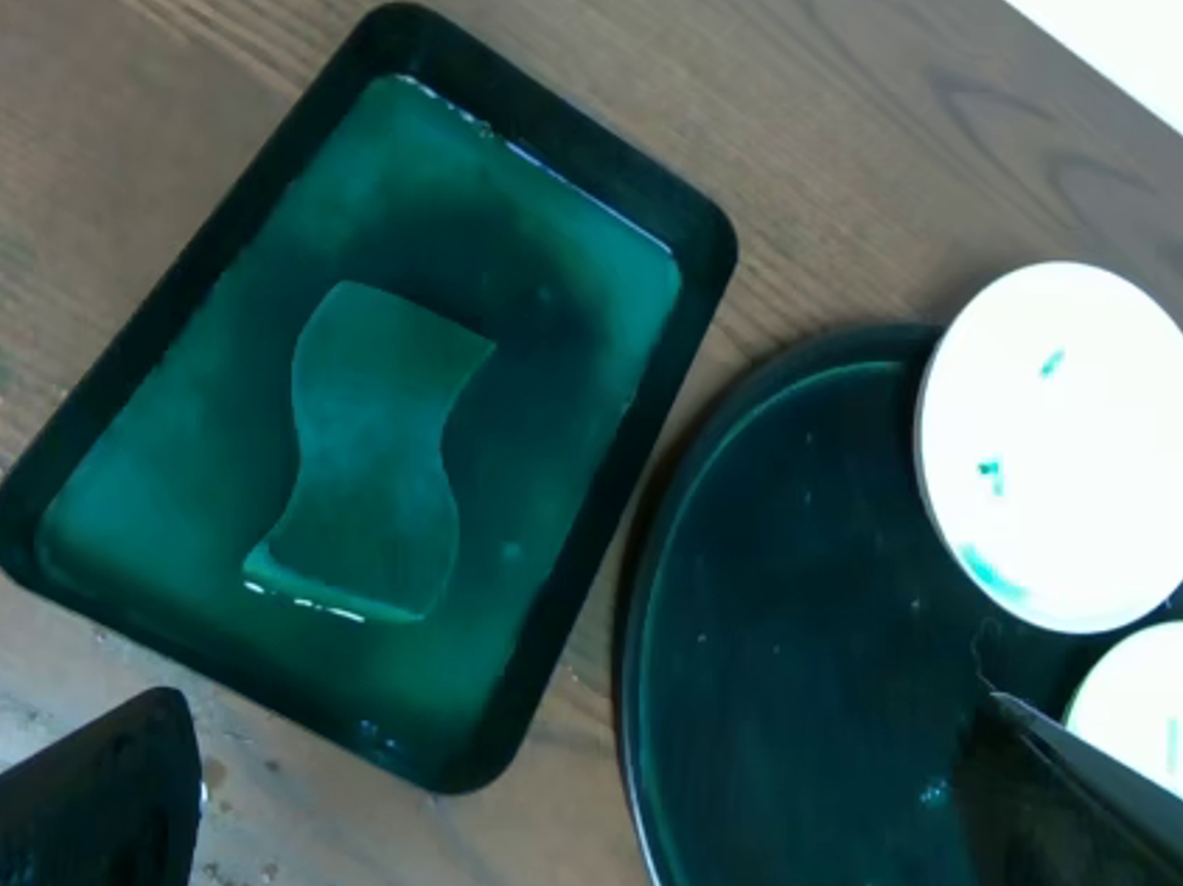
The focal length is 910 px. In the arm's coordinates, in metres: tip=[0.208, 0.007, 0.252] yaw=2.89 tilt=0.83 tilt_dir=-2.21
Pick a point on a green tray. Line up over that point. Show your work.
Green tray: pixel (320, 486)
Going straight down, the gripper lands at: (297, 706)
Error right in the picture ≈ 0.001 m
Error up in the picture ≈ 0.081 m
Picture right, in the arm's axes = (cos(yaw), sin(yaw)) = (cos(2.89), sin(2.89)) = (-0.969, 0.249)
Picture up, in the arm's axes = (-sin(yaw), cos(yaw)) = (-0.249, -0.969)
Move = error right × picture right + error up × picture up = 0.001 × (-0.969, 0.249) + 0.081 × (-0.249, -0.969) = (-0.021, -0.078) m
New position = tip + move = (0.208, 0.007) + (-0.021, -0.078) = (0.187, -0.071) m
Length of the move = √((-0.021)² + (-0.078)²) = 0.081 m
Lined up before the move (within 0.02 m)? 0.081 ≥ 0.02, so no
